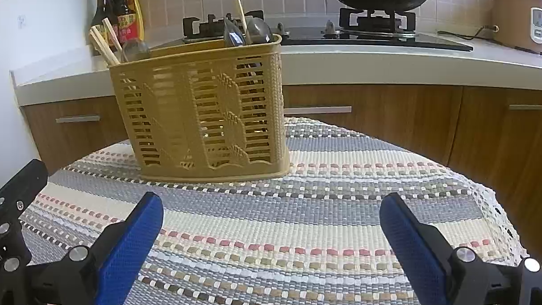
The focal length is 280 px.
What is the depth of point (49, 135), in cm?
51.1
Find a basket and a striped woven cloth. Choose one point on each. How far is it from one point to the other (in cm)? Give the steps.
Basket: at (201, 107), depth ≈ 26.5 cm
Striped woven cloth: at (270, 297), depth ≈ 16.8 cm
Gap in the image plane ≈ 15.6 cm
Depth gap = 26.5 − 16.8 = 9.7 cm
Straight-line distance = √(gap in the image plane² + depth gap²) = √(15.6² + 9.7²) = 18.4 cm
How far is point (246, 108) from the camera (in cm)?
27.0
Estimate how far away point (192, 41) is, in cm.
65.9
